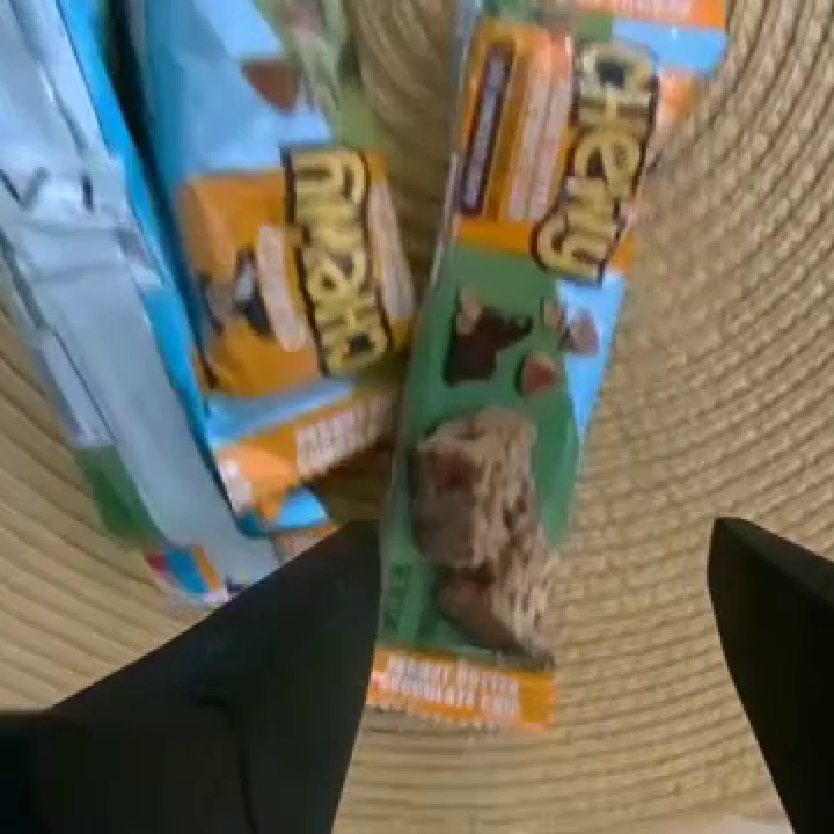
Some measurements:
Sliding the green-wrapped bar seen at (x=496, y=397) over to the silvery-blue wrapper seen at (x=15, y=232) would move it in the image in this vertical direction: up.
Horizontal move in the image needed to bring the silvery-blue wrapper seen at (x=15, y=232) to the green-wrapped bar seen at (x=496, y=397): right.
